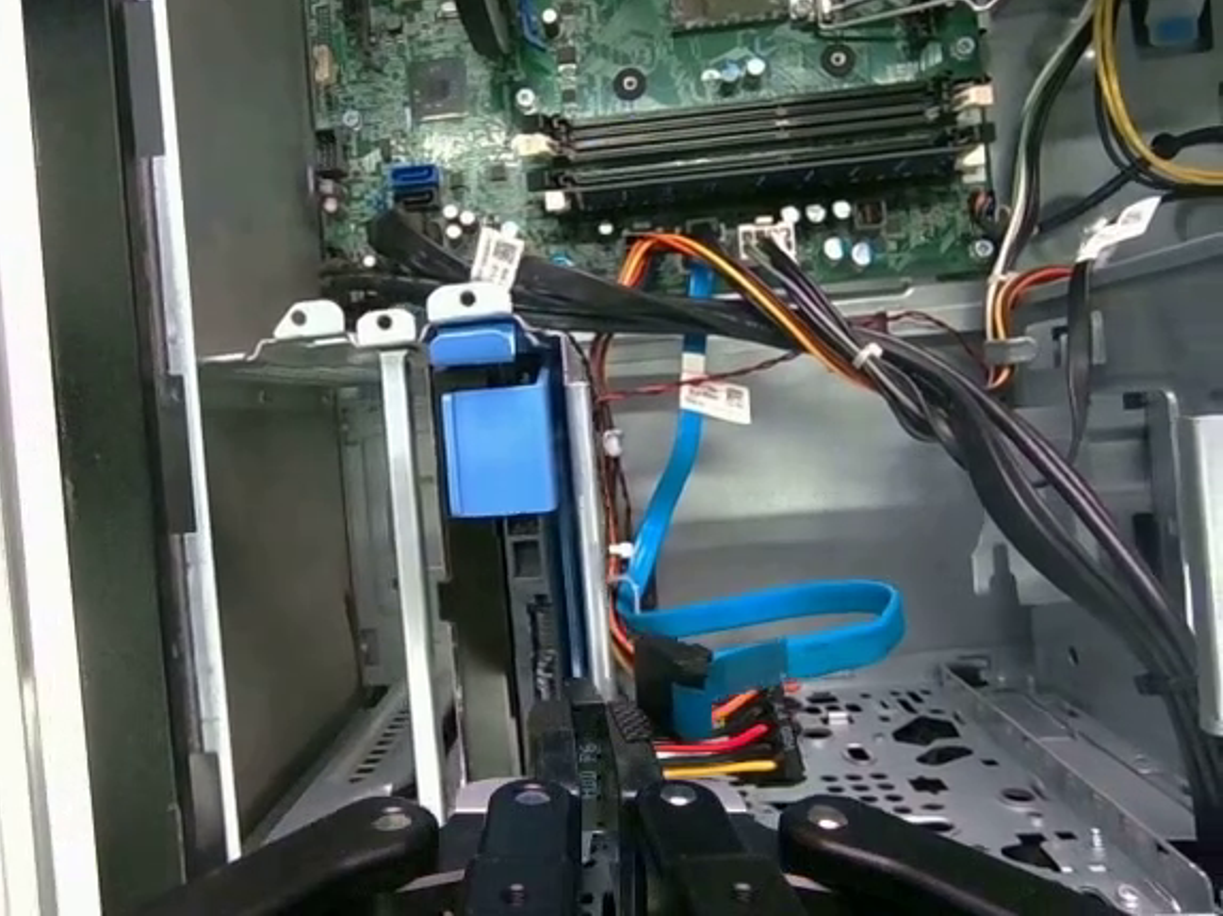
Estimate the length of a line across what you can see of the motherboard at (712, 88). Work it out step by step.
True size: about 23.9 cm
Edge pixels: (314, 88), (985, 88)
Size in pixels = 985 - 314 = 671 px
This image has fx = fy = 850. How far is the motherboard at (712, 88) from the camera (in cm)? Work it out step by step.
Depth = focal length * true size / size in pixels = 850 * 23.9 / 671 = 30.3 cm
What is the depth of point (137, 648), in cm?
16.5
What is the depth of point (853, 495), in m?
0.32
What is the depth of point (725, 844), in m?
0.10
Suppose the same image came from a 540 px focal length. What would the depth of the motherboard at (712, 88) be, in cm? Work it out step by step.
Depth = focal length * true size / size in pixels = 540 * 23.9 / 671 = 19.2 cm
